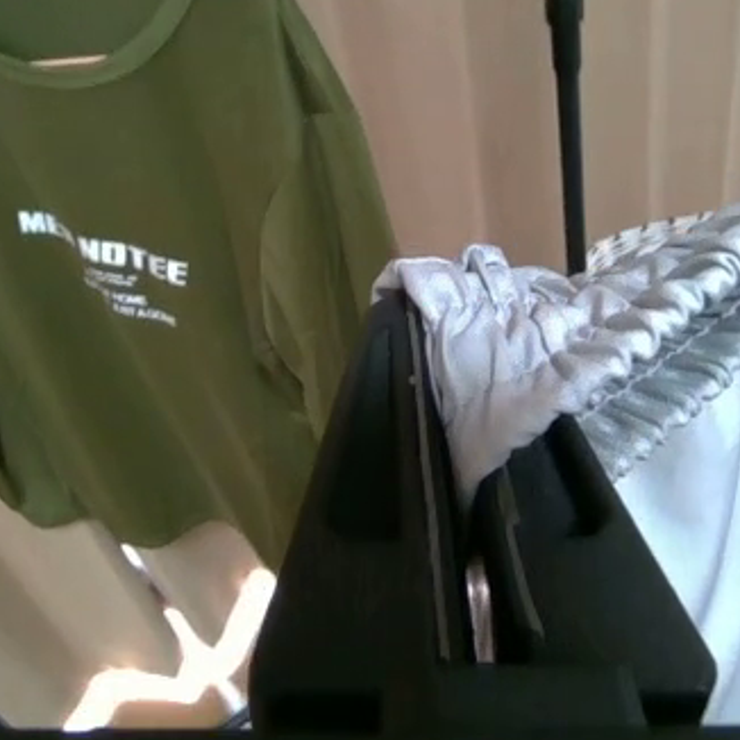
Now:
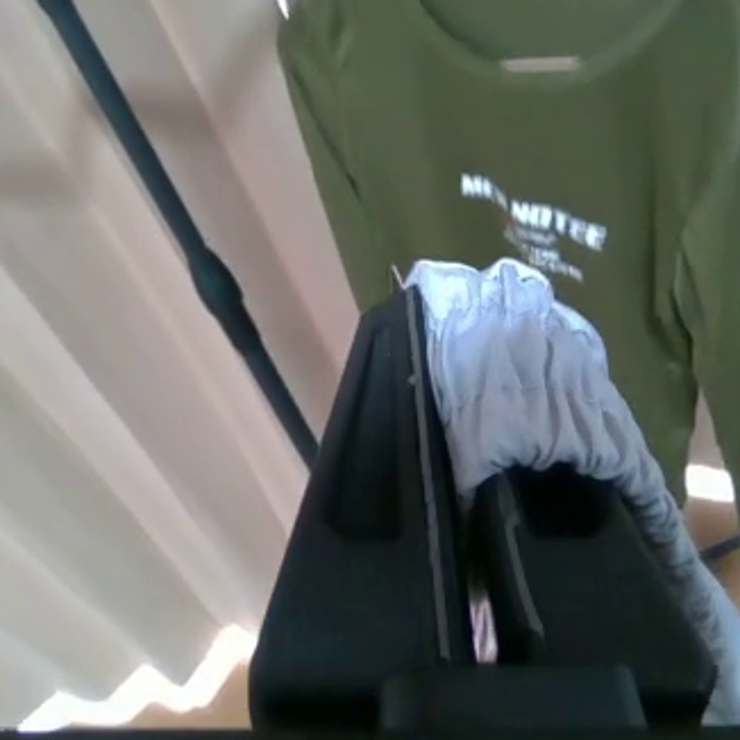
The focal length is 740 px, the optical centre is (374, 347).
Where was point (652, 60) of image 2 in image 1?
[186, 49]
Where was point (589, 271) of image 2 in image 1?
[180, 314]
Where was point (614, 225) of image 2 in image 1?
[193, 258]
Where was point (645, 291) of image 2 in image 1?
[246, 331]
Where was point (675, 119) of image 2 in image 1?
[224, 121]
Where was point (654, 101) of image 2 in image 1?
[199, 99]
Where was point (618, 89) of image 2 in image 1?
[157, 87]
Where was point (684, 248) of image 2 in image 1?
[266, 275]
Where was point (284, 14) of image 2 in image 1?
out of view
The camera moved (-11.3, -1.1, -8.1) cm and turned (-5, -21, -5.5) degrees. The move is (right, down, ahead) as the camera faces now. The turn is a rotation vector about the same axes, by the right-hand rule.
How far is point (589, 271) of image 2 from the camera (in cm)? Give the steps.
Same point in image 1: (180, 314)
Lens distortion: small
Without the rotation = (180, 314) rotated by (5, 21, 5.5) degrees = (462, 245)
Shift in x = 462 - 589 = -127 px
Pixels from centre = 462 - 374 = 88 px
Depth = (focal length * move right - pixels from centre * move ahead) / shift = (740 * (-11.3) - 88 * (-8.1)) / (-127) = (-8362 - (-712.8)) / (-127) = -7649.2 / (-127) = 60.2 cm
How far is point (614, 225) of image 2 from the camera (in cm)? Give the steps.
Same point in image 1: (193, 258)
Lens distortion: small
Without the rotation = (193, 258) rotated by (5, 21, 5.5) degrees = (480, 189)
Shift in x = 480 - 614 = -134 px
Pixels from centre = 480 - 374 = 106 px
Depth = (focal length * move right - pixels from centre * move ahead) / shift = (740 * (-11.3) - 106 * (-8.1)) / (-134) = (-8362 - (-858.6)) / (-134) = -7503.4 / (-134) = 56.0 cm
